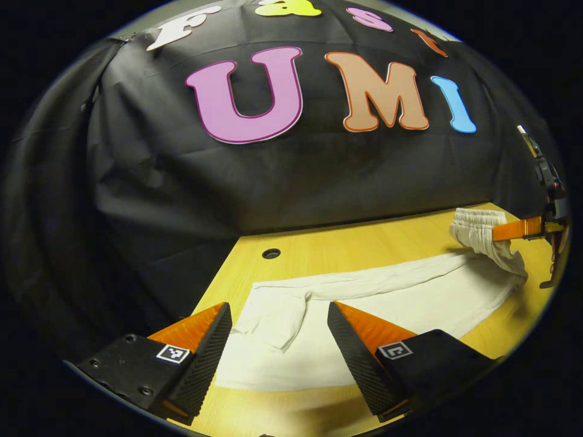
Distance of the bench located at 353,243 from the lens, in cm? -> Approx. 50.1 cm
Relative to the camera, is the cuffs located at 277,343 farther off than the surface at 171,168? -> Nope
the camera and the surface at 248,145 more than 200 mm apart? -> Yep
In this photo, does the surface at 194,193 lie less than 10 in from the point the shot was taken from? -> Nope
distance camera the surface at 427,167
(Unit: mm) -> Approx. 489 mm
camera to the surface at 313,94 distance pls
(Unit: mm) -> Approx. 388 mm
